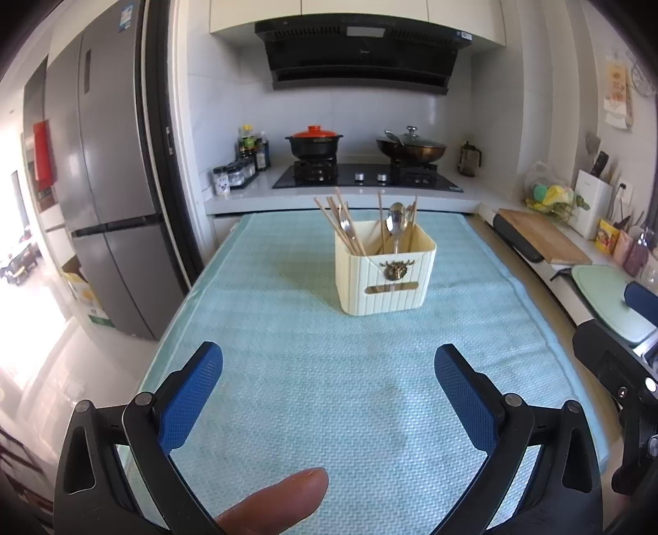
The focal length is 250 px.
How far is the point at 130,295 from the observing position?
1.05m

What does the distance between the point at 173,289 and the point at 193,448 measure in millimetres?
924

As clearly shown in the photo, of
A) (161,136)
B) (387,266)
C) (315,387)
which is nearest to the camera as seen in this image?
(315,387)

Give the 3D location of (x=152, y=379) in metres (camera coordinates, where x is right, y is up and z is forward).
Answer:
(-0.286, -0.175, 0.317)

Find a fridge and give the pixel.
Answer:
(107, 206)

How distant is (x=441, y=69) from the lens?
81.8cm

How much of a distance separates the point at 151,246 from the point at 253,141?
2.245 ft

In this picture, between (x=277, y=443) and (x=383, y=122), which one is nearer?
(x=277, y=443)

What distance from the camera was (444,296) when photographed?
0.47 meters

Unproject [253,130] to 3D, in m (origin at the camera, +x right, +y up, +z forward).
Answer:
(-0.392, 0.756, 1.161)

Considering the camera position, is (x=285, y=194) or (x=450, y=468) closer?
(x=450, y=468)

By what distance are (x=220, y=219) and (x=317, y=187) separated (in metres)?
0.38

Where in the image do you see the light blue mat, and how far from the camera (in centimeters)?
(288, 371), 35.2 centimeters

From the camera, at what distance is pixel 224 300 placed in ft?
1.58

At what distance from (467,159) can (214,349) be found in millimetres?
1414

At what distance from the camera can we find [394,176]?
1.00 m

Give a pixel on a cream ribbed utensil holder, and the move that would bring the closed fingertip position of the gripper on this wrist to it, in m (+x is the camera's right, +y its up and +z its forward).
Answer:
[385,280], offset (0.093, 0.022, 0.268)

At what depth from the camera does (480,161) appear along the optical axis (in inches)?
41.03

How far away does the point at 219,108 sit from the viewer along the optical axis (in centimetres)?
84.8

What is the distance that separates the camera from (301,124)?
1156 mm
